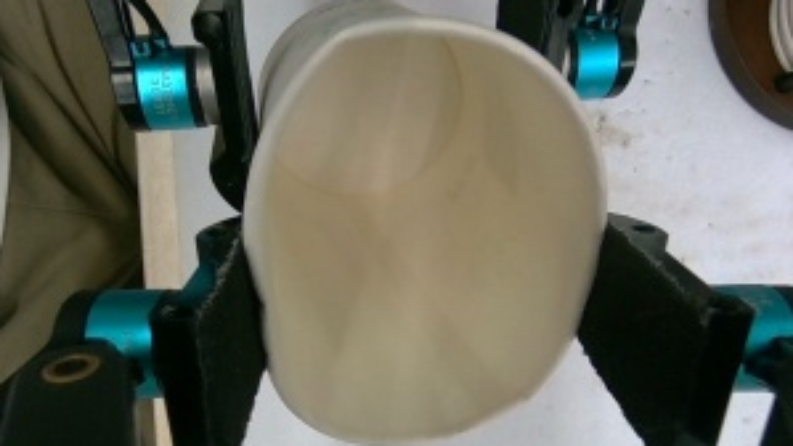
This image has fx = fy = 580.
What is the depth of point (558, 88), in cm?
8.4
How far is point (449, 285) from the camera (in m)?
0.119
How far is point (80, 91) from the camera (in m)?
0.317
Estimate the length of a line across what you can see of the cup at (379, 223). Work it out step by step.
Real size ≈ 5.5 cm
Endpoints: (245, 205), (594, 252)
Size in pixels = √((594 - 245)² + (252 - 205)²) = 352 px
